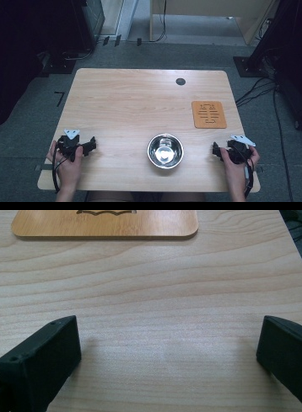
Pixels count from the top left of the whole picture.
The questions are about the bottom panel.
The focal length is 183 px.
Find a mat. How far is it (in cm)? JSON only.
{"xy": [106, 224], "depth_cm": 13.6}
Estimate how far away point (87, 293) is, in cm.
11.3
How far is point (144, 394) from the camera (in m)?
0.088
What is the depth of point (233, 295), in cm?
11.2
